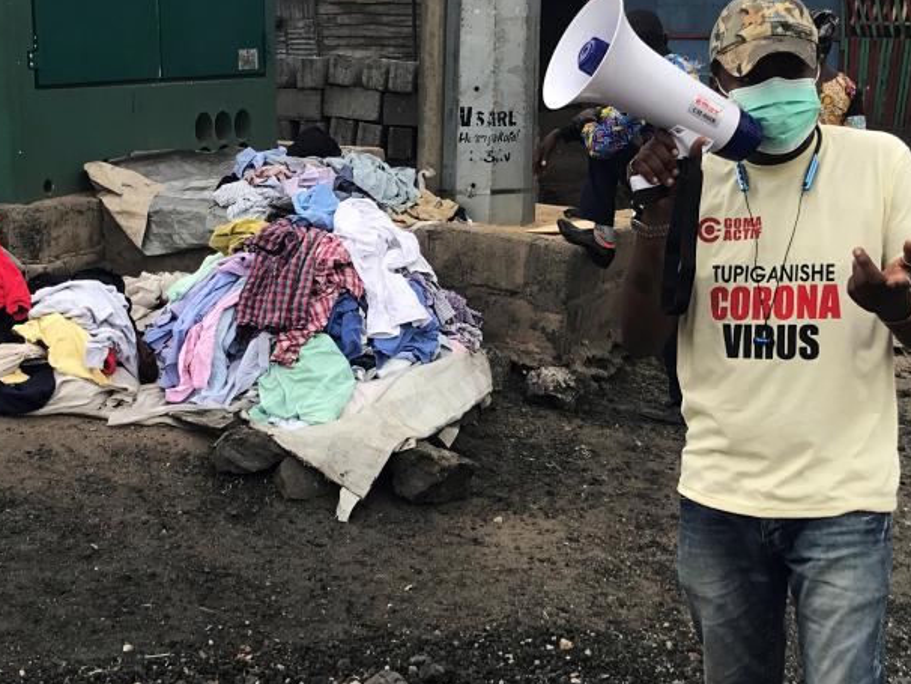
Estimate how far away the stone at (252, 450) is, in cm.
509.0
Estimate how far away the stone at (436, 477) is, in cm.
505.5
